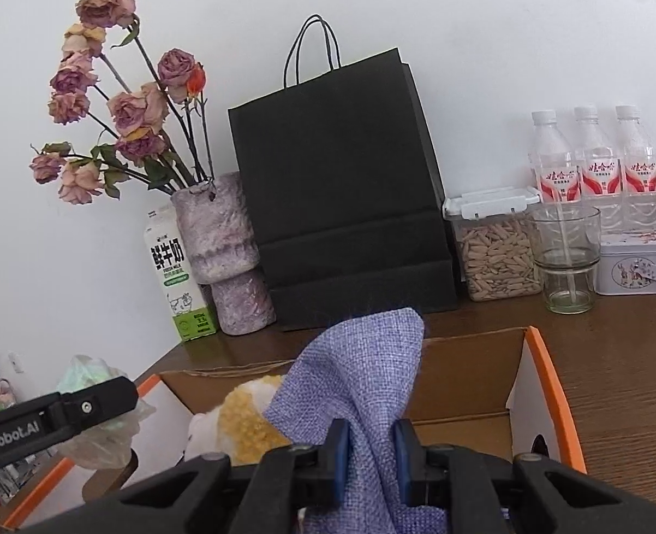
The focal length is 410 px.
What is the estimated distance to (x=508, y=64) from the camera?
18.51 inches

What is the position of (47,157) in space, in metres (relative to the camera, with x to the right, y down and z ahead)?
(-0.474, -0.204, 0.550)

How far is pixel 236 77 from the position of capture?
1.992 feet

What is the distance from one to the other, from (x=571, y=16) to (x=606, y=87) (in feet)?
0.374

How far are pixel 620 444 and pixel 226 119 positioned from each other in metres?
0.669

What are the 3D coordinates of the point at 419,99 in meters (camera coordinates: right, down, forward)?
(0.110, -0.218, 0.482)

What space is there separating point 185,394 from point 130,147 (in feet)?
1.088

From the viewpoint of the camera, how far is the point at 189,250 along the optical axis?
1.948 feet

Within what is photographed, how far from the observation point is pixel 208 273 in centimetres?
58.0

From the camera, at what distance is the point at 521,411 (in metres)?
0.223

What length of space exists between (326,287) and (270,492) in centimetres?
46.6

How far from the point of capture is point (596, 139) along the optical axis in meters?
0.428

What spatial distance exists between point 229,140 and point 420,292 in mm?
399

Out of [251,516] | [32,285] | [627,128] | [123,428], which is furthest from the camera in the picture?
[32,285]

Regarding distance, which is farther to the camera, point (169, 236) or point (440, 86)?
point (169, 236)

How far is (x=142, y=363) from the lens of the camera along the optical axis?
89.8 centimetres

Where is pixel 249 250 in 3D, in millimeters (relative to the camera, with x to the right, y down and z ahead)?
(-115, -25, 587)

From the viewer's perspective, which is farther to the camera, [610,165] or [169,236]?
[169,236]

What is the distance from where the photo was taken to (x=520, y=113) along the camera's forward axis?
1.592 feet

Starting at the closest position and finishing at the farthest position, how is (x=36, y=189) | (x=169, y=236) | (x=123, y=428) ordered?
(x=123, y=428) → (x=169, y=236) → (x=36, y=189)

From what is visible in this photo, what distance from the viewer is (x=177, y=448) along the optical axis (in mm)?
321

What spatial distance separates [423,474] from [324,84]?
47.6cm

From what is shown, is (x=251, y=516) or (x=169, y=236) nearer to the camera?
(x=251, y=516)
